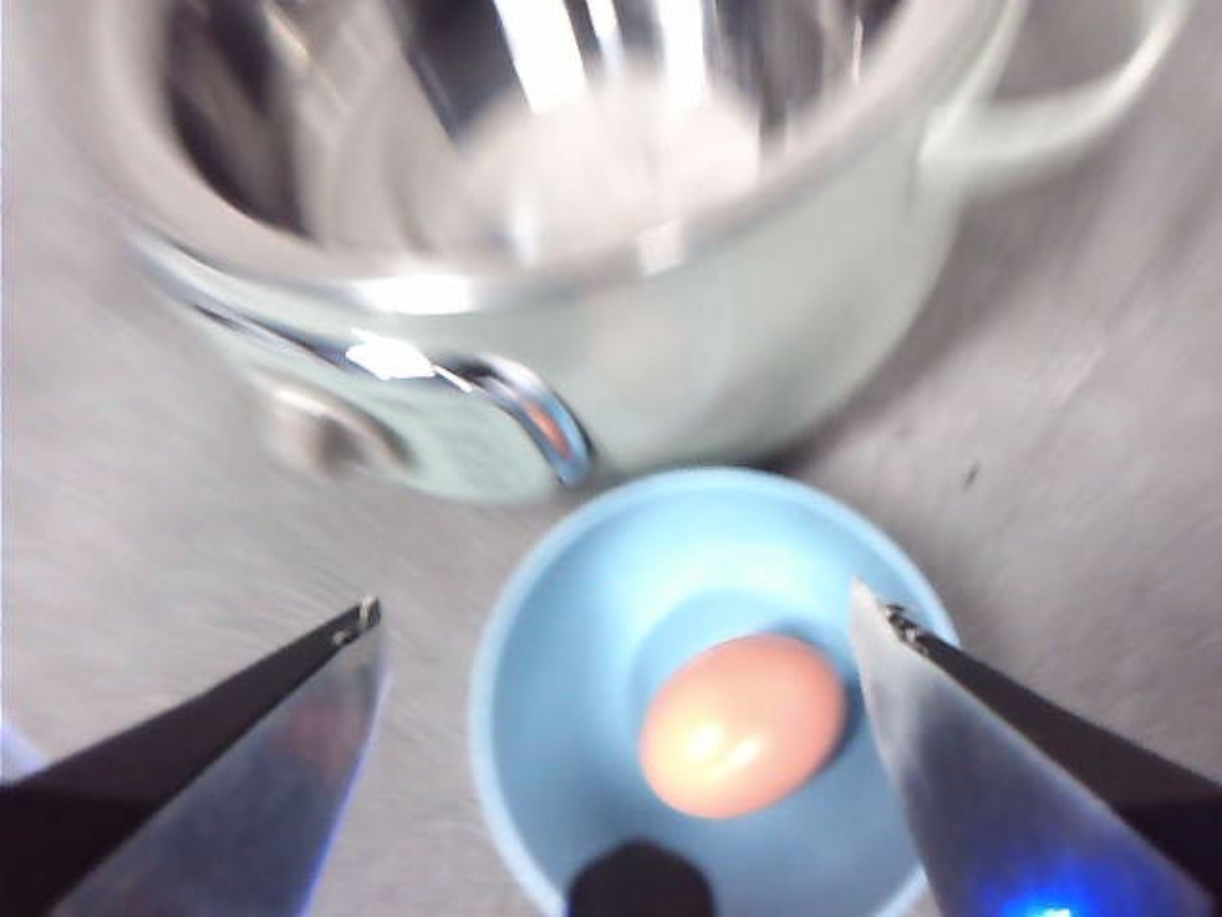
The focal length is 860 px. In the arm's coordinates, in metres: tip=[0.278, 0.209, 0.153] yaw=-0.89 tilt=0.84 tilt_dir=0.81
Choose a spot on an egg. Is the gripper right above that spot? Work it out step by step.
Egg: at (745, 725)
Spot straight below the gripper: (675, 729)
Offset right in the picture: about 0.018 m
Offset up in the picture: about 0.001 m
Picture right, in the arm's axes = (cos(yaw), sin(yaw)) = (cos(-0.89), sin(-0.89)) = (0.629, -0.777)
Picture up, in the arm's axes = (-sin(yaw), cos(yaw)) = (0.777, 0.629)
Move = offset right * picture right + offset up * picture up = 0.018 * (0.629, -0.777) + 0.001 * (0.777, 0.629) = (0.012, -0.013) m
Target = tip + move = (0.278, 0.209) + (0.012, -0.013) = (0.290, 0.196) m
Length of the move = sqrt(0.012^2 + (-0.013)^2) = 0.018 m
Lined up (within 0.02 m)? 0.018 < 0.02, so yes
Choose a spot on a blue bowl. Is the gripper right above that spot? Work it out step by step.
Blue bowl: at (556, 631)
Spot straight below the gripper: (675, 729)
Offset right in the picture: about -0.033 m
Offset up in the picture: about 0.026 m
Picture right, in the arm's axes = (cos(yaw), sin(yaw)) = (cos(-0.89), sin(-0.89)) = (0.629, -0.777)
Picture up, in the arm's axes = (-sin(yaw), cos(yaw)) = (0.777, 0.629)
Move = offset right * picture right + offset up * picture up = -0.033 * (0.629, -0.777) + 0.026 * (0.777, 0.629) = (-0.001, 0.042) m
Target = tip + move = (0.278, 0.209) + (-0.001, 0.042) = (0.277, 0.251) m
Length of the move = sqrt((-0.001)^2 + 0.042^2) = 0.042 m
Lined up (within 0.02 m)? 0.042 >= 0.02, so no
